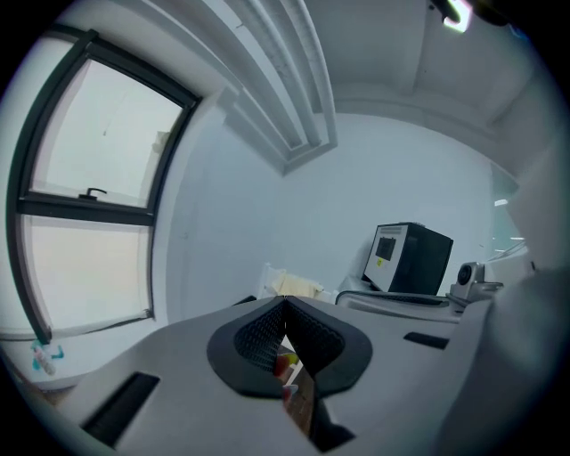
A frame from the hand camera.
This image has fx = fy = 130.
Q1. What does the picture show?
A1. A fisheye view past a gripper's fingers into a white-walled room with a window on the left and a boxy black-and-white device on the right.

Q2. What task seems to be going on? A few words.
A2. Unclear, possibly handling an object

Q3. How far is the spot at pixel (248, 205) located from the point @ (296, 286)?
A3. Around 0.823 metres.

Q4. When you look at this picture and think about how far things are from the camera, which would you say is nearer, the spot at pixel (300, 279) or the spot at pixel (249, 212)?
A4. The spot at pixel (300, 279).

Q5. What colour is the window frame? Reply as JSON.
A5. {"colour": "black"}

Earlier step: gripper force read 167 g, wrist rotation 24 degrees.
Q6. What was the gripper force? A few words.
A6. 167 g

